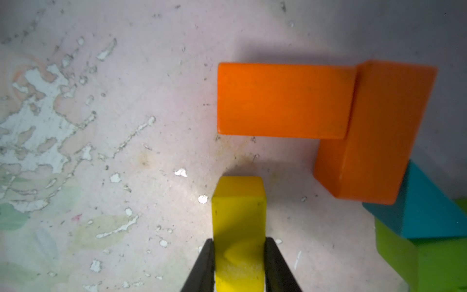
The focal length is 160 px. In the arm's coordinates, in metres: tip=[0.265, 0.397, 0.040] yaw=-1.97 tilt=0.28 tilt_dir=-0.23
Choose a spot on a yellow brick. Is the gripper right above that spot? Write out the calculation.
Yellow brick: pixel (239, 198)
Spot straight below the gripper: (235, 242)
Error right in the picture ≈ 0.002 m
Error up in the picture ≈ 0.029 m
Picture right, in the arm's axes = (cos(yaw), sin(yaw)) = (cos(-1.97), sin(-1.97)) = (-0.389, -0.921)
Picture up, in the arm's axes = (-sin(yaw), cos(yaw)) = (0.921, -0.389)
Move = error right × picture right + error up × picture up = 0.002 × (-0.389, -0.921) + 0.029 × (0.921, -0.389) = (0.026, -0.013) m
Target = tip + move = (0.265, 0.397) + (0.026, -0.013) = (0.291, 0.384) m
Distance to move = √(0.026² + (-0.013)²) = 0.029 m
Lined up (within 0.02 m)? 0.029 ≥ 0.02, so no
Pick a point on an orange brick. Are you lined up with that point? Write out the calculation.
Orange brick: pixel (276, 100)
Spot straight below the gripper: (235, 242)
Error right in the picture ≈ 0.019 m
Error up in the picture ≈ 0.073 m
Picture right, in the arm's axes = (cos(yaw), sin(yaw)) = (cos(-1.97), sin(-1.97)) = (-0.389, -0.921)
Picture up, in the arm's axes = (-sin(yaw), cos(yaw)) = (0.921, -0.389)
Move = error right × picture right + error up × picture up = 0.019 × (-0.389, -0.921) + 0.073 × (0.921, -0.389) = (0.060, -0.046) m
Target = tip + move = (0.265, 0.397) + (0.060, -0.046) = (0.325, 0.351) m
Distance to move = √(0.060² + (-0.046)²) = 0.076 m
Lined up (within 0.02 m)? 0.076 ≥ 0.02, so no
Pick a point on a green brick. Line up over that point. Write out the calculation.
Green brick: pixel (428, 262)
Spot straight below the gripper: (235, 242)
Error right in the picture ≈ 0.102 m
Error up in the picture ≈ -0.003 m
Picture right, in the arm's axes = (cos(yaw), sin(yaw)) = (cos(-1.97), sin(-1.97)) = (-0.389, -0.921)
Picture up, in the arm's axes = (-sin(yaw), cos(yaw)) = (0.921, -0.389)
Move = error right × picture right + error up × picture up = 0.102 × (-0.389, -0.921) + (-0.003) × (0.921, -0.389) = (-0.042, -0.093) m
Target = tip + move = (0.265, 0.397) + (-0.042, -0.093) = (0.223, 0.304) m
Distance to move = √((-0.042)² + (-0.093)²) = 0.102 m
Lined up to begin with (within 0.02 m)? 0.102 ≥ 0.02, so no
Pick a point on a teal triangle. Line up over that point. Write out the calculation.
Teal triangle: pixel (424, 215)
Spot straight below the gripper: (235, 242)
Error right in the picture ≈ 0.095 m
Error up in the picture ≈ 0.022 m
Picture right, in the arm's axes = (cos(yaw), sin(yaw)) = (cos(-1.97), sin(-1.97)) = (-0.389, -0.921)
Picture up, in the arm's axes = (-sin(yaw), cos(yaw)) = (0.921, -0.389)
Move = error right × picture right + error up × picture up = 0.095 × (-0.389, -0.921) + 0.022 × (0.921, -0.389) = (-0.017, -0.096) m
Target = tip + move = (0.265, 0.397) + (-0.017, -0.096) = (0.248, 0.301) m
Distance to move = √((-0.017)² + (-0.096)²) = 0.097 m
Lined up to begin with (within 0.02 m)? 0.097 ≥ 0.02, so no
